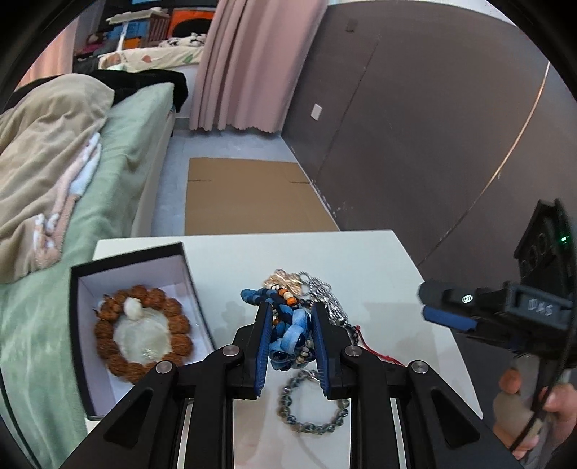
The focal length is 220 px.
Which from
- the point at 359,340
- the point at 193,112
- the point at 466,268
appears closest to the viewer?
the point at 359,340

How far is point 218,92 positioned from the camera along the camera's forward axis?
108.6cm

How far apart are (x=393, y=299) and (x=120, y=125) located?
70.8cm

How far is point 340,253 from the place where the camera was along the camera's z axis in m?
0.29

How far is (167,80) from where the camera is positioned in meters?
0.71

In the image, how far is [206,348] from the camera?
0.538ft

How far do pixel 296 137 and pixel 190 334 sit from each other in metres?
1.46

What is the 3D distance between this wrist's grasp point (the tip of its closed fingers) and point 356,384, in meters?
0.07

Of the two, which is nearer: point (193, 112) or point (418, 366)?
point (418, 366)

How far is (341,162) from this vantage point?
3.226ft

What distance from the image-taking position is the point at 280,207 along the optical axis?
1.02 meters

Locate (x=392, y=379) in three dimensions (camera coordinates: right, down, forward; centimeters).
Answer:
(3.7, 4.7, 6.5)

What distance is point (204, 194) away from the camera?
0.94 meters

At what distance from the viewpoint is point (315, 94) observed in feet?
3.61

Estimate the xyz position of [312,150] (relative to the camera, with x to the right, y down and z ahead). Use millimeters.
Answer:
(128, -583, 1203)

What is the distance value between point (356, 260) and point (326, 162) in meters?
0.94

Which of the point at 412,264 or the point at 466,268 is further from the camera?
the point at 466,268

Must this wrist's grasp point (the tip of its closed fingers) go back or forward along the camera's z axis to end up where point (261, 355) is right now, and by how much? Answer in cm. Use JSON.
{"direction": "back", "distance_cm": 5.0}

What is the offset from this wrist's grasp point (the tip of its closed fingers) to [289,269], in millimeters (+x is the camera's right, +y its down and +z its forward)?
(-1, -14, 118)

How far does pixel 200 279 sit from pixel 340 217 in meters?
0.91

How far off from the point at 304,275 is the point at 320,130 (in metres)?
1.12

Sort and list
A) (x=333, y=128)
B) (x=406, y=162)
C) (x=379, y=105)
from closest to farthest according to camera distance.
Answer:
(x=406, y=162) → (x=379, y=105) → (x=333, y=128)

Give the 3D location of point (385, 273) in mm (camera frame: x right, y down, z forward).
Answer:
(133, 31, 288)

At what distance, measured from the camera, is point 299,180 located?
1.21 m

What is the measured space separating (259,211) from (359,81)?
785mm

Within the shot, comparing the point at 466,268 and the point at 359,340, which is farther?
the point at 466,268

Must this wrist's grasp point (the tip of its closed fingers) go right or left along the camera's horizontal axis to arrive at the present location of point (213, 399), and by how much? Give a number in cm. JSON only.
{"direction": "left", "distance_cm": 2.3}
